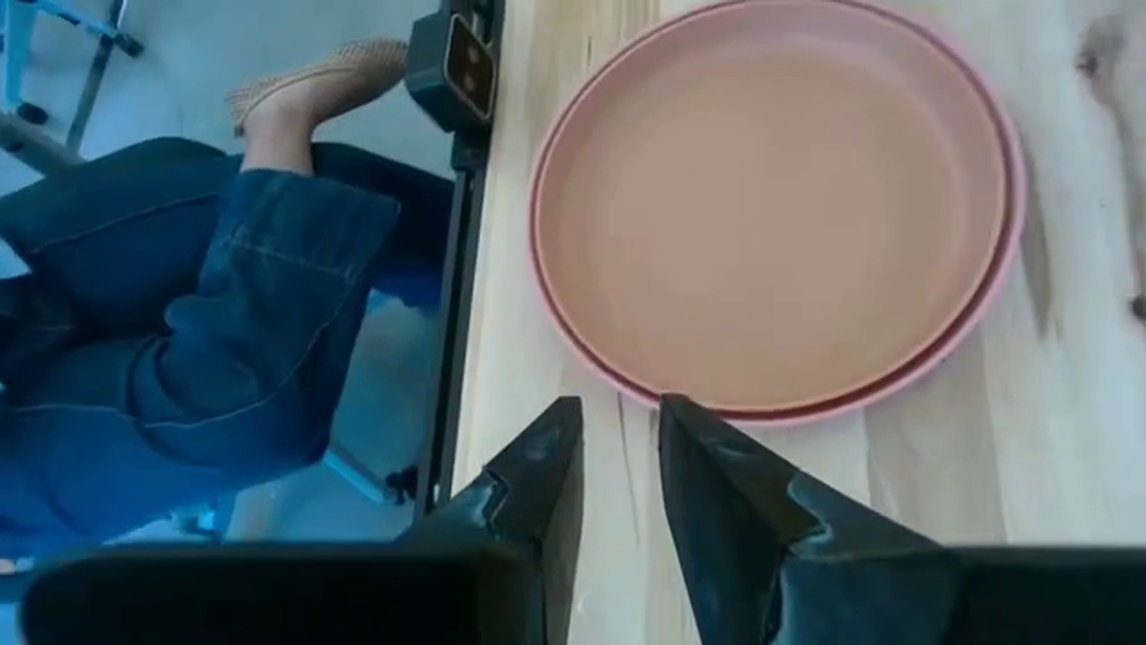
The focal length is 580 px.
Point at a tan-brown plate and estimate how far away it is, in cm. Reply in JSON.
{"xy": [774, 180], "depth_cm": 27.1}
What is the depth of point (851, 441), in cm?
23.3
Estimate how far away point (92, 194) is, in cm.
62.9
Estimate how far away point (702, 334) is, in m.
0.26
